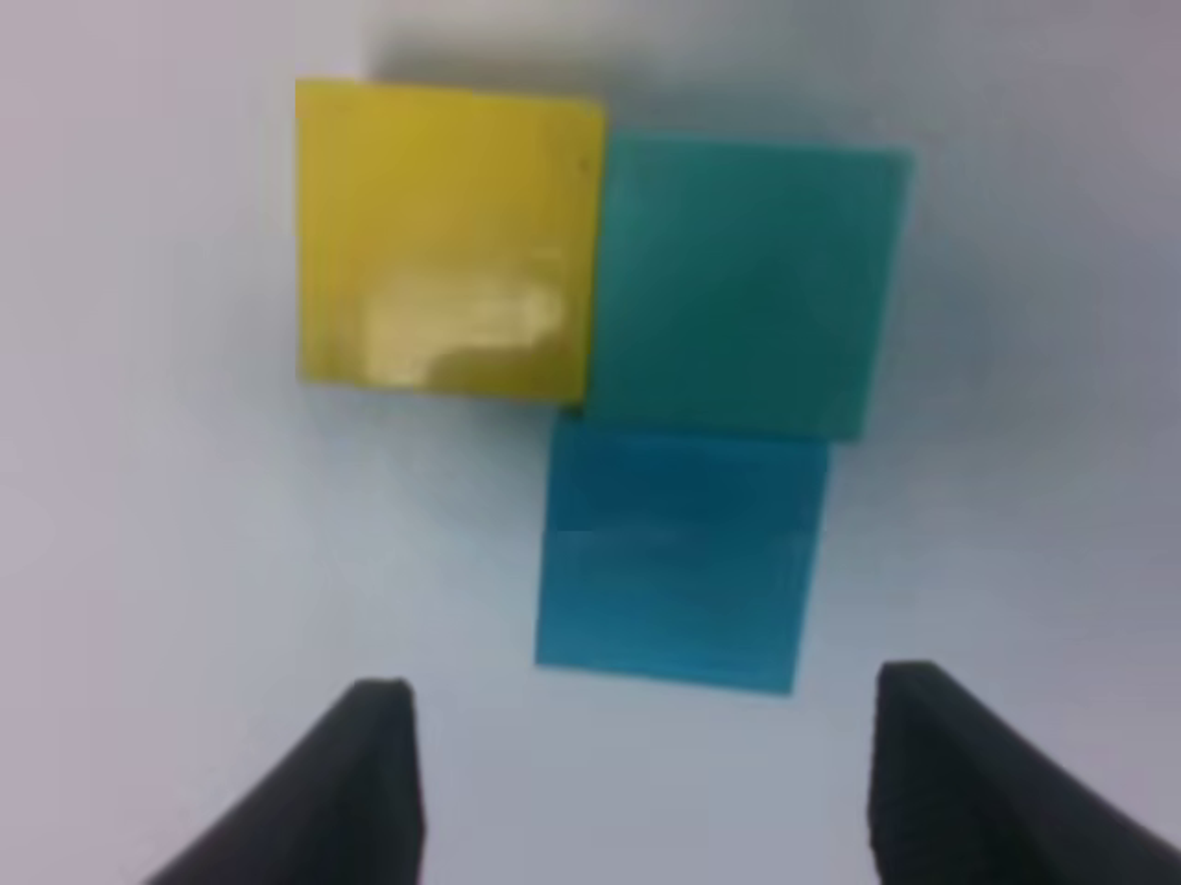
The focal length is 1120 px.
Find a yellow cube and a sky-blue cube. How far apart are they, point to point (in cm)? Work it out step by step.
Yellow cube: pixel (449, 240), depth ~ 14.7 cm
Sky-blue cube: pixel (679, 555), depth ~ 15.9 cm
Offset across the image ~ 5.3 cm
Depth offset = 15.9 - 14.7 = 1.2 cm
Straight-line distance = sqrt(offset across the image**2 + depth offset**2) = sqrt(5.3**2 + 1.2**2) = 5.4 cm
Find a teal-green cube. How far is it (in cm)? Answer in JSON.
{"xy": [744, 286], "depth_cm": 14.8}
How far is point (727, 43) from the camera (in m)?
0.17
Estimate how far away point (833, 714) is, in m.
0.20
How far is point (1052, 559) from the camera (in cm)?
19.4
